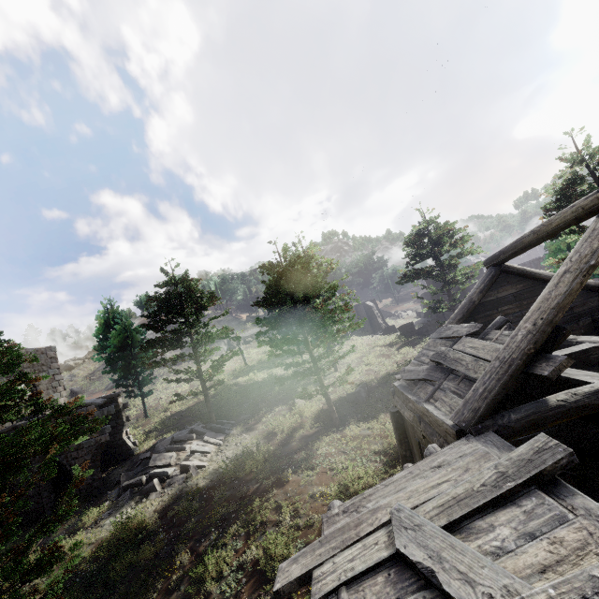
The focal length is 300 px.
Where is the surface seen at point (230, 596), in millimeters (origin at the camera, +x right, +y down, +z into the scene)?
(-1823, 7875, 7938)

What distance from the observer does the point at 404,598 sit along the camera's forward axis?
2.83 meters

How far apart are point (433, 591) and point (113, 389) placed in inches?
2047

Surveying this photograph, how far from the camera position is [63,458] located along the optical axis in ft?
53.3

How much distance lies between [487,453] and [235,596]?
8.09 meters

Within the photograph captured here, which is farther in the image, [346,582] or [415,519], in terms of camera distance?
[415,519]

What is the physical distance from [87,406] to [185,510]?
870 centimetres

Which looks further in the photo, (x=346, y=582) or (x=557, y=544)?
(x=346, y=582)

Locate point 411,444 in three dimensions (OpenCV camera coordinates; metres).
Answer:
(3.38, 4.36, 9.04)

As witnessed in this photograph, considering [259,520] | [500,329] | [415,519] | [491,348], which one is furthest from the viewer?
[259,520]

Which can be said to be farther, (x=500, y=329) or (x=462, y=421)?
(x=500, y=329)

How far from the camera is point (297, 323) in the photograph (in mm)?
14938

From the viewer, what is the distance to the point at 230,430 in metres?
18.3

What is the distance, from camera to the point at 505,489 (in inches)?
130

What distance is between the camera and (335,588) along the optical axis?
330cm

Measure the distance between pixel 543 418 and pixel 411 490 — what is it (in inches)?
99.0

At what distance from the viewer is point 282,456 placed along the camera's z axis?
1364 centimetres

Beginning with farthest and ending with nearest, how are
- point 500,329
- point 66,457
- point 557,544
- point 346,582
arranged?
point 66,457
point 500,329
point 346,582
point 557,544

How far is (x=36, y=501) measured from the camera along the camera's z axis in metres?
16.1

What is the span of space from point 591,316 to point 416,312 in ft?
128

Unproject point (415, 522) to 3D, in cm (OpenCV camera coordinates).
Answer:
(135, 261, 350)

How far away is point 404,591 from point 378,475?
29.0ft

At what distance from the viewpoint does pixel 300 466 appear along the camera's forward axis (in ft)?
40.2
